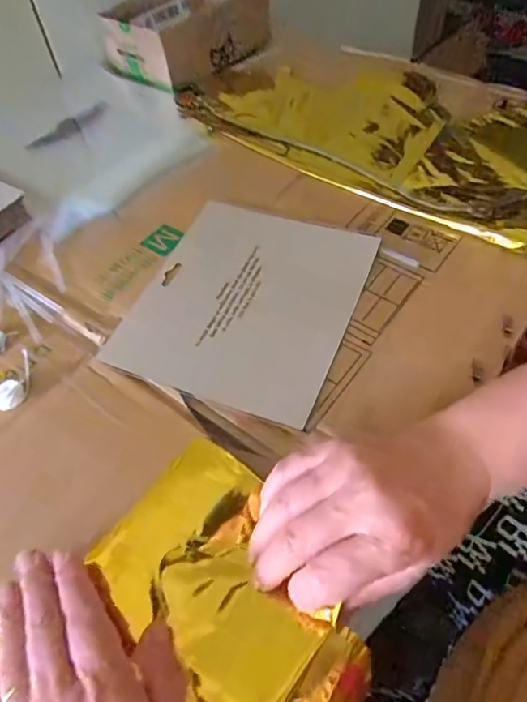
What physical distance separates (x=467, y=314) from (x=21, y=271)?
0.38 meters

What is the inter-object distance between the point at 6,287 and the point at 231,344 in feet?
0.69

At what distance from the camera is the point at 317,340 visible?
383 millimetres

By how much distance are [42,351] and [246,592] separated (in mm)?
239

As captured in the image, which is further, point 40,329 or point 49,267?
point 49,267

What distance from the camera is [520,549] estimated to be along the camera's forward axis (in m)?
0.47

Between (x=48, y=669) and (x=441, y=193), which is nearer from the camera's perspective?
(x=48, y=669)

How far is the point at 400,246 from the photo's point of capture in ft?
1.44

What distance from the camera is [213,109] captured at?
22.89 inches

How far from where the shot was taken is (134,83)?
2.154 ft

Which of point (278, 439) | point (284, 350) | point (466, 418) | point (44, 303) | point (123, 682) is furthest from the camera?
point (44, 303)

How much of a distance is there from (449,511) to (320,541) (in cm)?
6.7

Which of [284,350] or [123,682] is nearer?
[123,682]

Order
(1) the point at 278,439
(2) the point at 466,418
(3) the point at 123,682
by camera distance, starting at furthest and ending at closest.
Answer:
1. (1) the point at 278,439
2. (2) the point at 466,418
3. (3) the point at 123,682

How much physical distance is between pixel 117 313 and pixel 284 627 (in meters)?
0.26

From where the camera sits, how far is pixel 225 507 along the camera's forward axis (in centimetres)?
30.8

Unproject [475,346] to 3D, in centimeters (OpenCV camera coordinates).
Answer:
(15.5, -0.3, 37.6)

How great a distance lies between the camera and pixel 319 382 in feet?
1.20

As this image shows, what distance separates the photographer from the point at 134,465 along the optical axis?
32.6 cm

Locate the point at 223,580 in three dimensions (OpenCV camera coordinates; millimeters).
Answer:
(-23, 130, 290)

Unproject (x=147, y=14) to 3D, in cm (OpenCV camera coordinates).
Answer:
(-14.5, -42.0, 63.9)

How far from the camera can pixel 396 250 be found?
0.43 m

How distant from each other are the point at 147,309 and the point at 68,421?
0.359 feet
